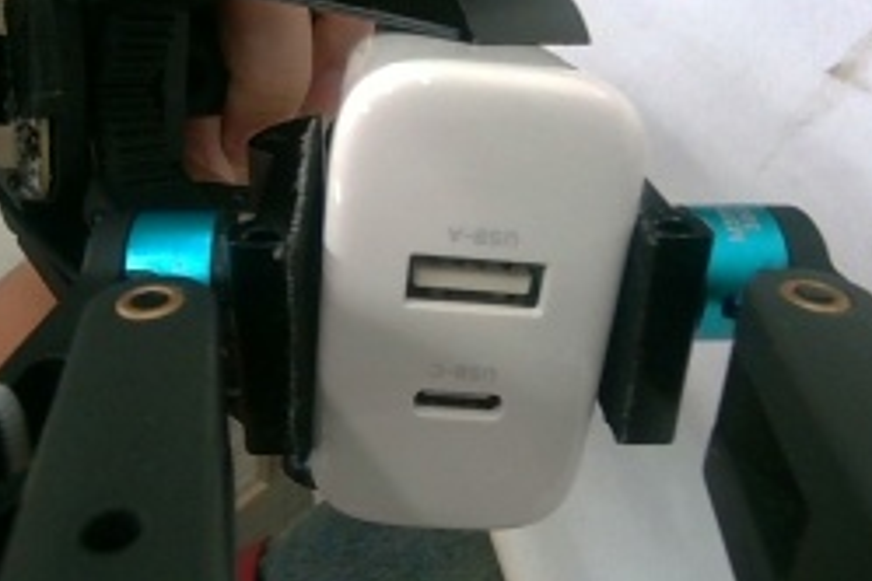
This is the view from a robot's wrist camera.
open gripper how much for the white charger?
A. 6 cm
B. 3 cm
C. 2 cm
B
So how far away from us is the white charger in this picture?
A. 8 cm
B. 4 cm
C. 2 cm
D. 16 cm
A
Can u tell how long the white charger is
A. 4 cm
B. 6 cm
B
